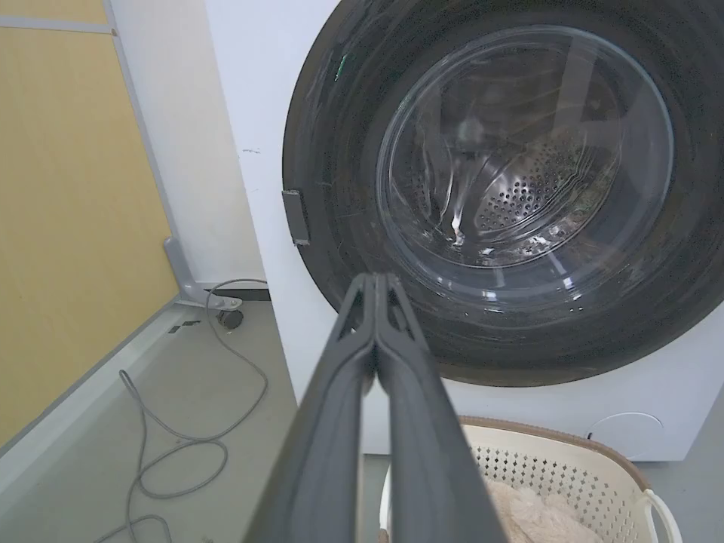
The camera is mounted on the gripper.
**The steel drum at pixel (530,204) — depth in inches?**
17.5 inches

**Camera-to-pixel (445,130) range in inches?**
15.9 inches

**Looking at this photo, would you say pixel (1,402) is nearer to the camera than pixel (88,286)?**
yep

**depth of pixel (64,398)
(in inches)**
31.5 inches

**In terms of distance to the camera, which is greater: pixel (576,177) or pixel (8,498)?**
pixel (8,498)

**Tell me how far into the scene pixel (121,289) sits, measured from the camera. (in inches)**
36.6 inches

